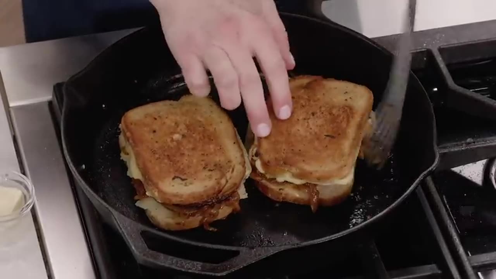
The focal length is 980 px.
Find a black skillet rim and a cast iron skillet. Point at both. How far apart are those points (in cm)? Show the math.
Black skillet rim: at (278, 247), depth: about 69.9 cm
Cast iron skillet: at (258, 216), depth: about 81.1 cm
Gap in the image plane: about 1.9 cm
Depth gap = 81.1 - 69.9 = 11.2 cm
Straight-line distance = sqrt(gap in the image plane^2 + depth gap^2) = sqrt(1.9^2 + 11.2^2) = 11.4 cm
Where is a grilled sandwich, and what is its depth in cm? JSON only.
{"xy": [314, 143], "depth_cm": 82.4}
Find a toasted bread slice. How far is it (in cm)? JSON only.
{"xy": [184, 150], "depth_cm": 81.8}
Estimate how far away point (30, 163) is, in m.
0.822
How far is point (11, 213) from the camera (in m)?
0.782
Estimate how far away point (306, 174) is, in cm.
80.2
